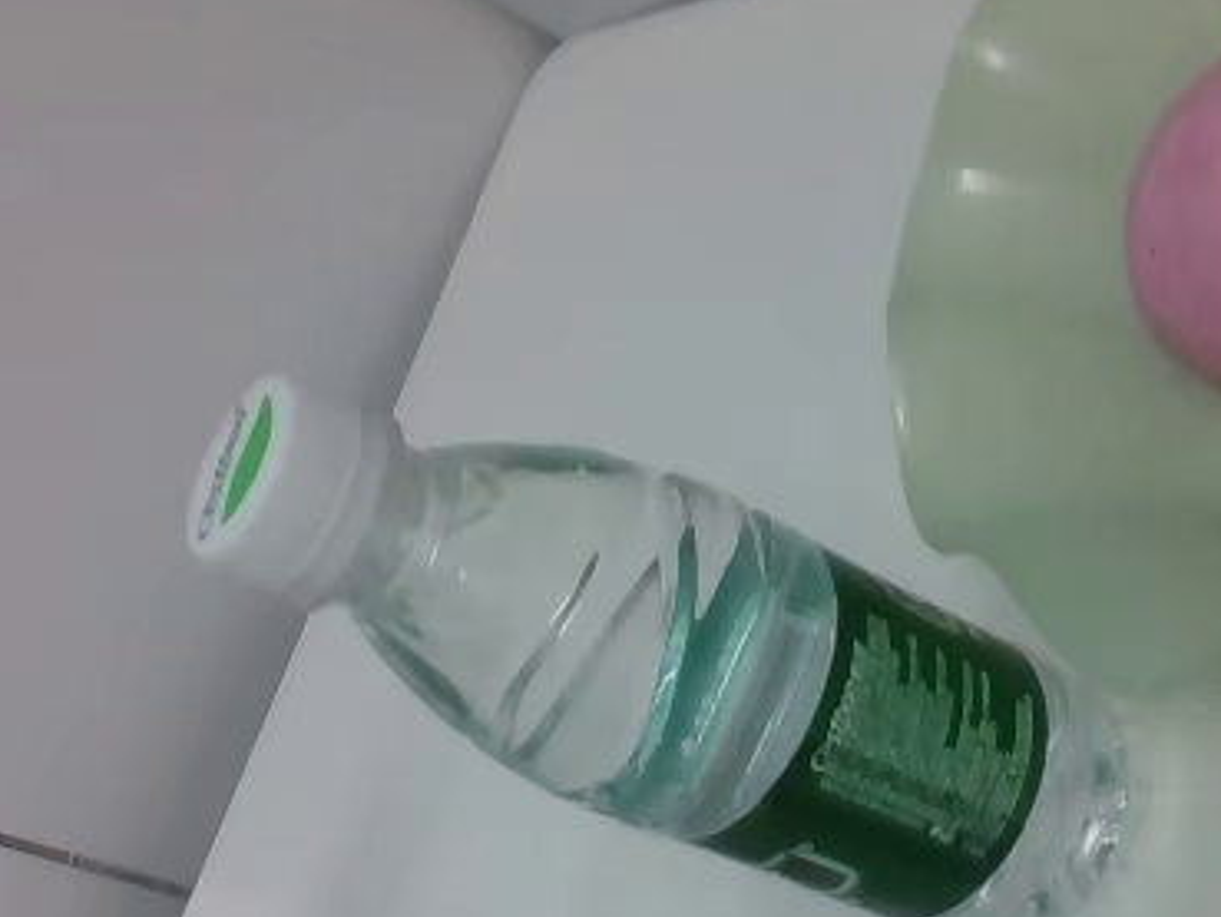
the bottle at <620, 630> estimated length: 18.0 centimeters
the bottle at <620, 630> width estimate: 5.7 centimeters
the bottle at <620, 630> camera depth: 32.3 centimeters
